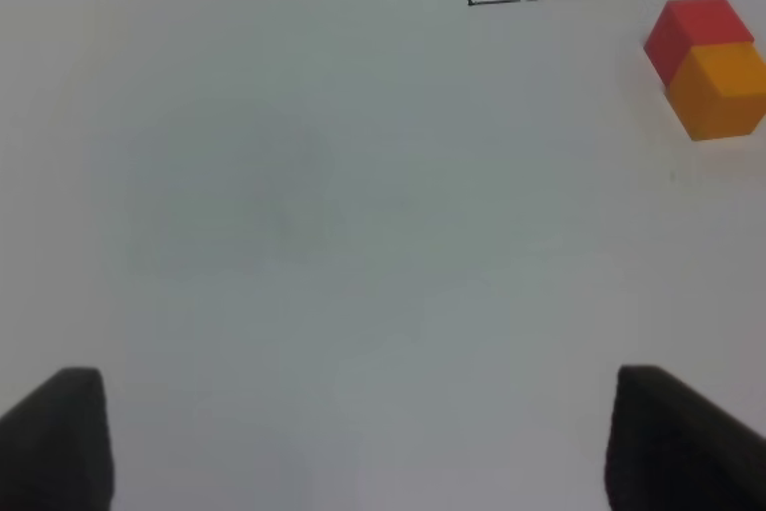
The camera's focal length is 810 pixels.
| the red block at x=702, y=20 side relative to gripper (left/right) | right |
| the orange block at x=717, y=91 horizontal side vs hand | right |
| remaining stroke from the gripper tips to the red block at x=702, y=20 | 0.38 metres |
| the orange block at x=717, y=91 forward offset from the fingertips along the gripper's pointing direction | 0.33 metres |
